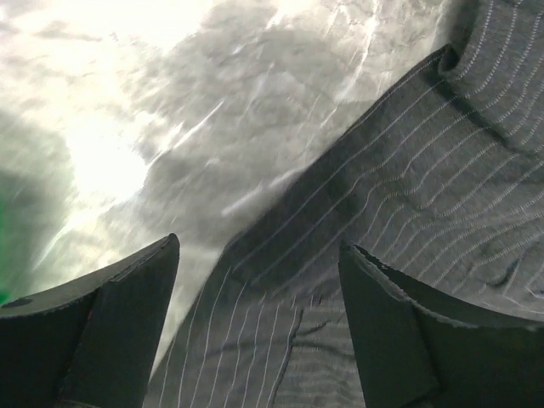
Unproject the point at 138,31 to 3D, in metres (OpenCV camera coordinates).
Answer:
(-0.055, -0.073, 0.138)

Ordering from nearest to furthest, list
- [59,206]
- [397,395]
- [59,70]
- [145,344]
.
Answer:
1. [397,395]
2. [145,344]
3. [59,70]
4. [59,206]

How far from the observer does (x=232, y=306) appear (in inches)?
7.94

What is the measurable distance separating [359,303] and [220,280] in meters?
0.10

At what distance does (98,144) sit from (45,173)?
0.03 m

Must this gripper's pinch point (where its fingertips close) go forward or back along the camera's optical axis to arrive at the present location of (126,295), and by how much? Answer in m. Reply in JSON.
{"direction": "back", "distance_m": 0.052}

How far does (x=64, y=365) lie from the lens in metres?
0.07

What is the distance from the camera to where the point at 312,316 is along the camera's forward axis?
217 mm

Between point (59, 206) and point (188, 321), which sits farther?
point (188, 321)

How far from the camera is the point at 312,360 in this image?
231 mm

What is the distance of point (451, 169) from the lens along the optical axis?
188 mm

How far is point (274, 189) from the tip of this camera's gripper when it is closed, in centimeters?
3.9

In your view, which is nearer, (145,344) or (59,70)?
(145,344)

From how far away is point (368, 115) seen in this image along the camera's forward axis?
0.552ft

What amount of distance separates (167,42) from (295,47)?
5.6 cm

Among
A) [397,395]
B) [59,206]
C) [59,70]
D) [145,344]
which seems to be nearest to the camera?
[397,395]

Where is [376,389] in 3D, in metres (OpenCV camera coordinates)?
(0.031, 0.054, 0.097)

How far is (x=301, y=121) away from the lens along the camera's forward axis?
0.540ft

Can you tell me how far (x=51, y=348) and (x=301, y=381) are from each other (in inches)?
8.29

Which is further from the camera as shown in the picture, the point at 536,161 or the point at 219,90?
the point at 536,161

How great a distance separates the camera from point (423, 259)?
0.21 m

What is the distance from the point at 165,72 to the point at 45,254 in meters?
0.11

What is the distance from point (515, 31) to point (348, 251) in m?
0.14

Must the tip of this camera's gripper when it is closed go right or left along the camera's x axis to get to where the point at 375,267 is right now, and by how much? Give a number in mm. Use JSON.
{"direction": "right", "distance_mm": 40}

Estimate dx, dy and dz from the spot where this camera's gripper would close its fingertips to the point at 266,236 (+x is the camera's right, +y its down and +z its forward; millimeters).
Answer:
(4, -1, 36)

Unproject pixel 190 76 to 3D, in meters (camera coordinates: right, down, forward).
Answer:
(-0.036, -0.058, 0.148)

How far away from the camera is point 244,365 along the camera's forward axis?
0.22 m
